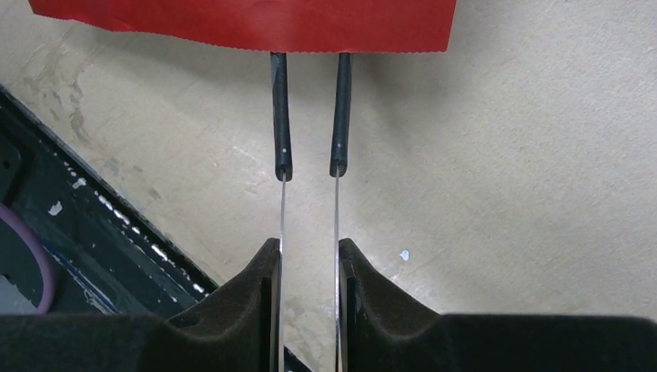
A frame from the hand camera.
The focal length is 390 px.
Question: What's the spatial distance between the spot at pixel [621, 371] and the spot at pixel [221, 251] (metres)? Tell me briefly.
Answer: The distance from the spot at pixel [621, 371] to the spot at pixel [221, 251] is 0.233 m.

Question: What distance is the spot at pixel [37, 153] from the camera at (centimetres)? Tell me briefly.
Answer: The spot at pixel [37, 153] lies at roughly 26.4 cm from the camera.

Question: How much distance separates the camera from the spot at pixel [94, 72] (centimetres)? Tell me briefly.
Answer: Measured from the camera, the spot at pixel [94, 72] is 24.9 cm away.

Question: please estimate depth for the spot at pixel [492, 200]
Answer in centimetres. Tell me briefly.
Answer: The range from the camera to the spot at pixel [492, 200] is 20.4 cm.

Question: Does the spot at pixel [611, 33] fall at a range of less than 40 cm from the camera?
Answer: yes

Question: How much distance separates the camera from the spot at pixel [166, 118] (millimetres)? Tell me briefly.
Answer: Measured from the camera, the spot at pixel [166, 118] is 241 mm away.

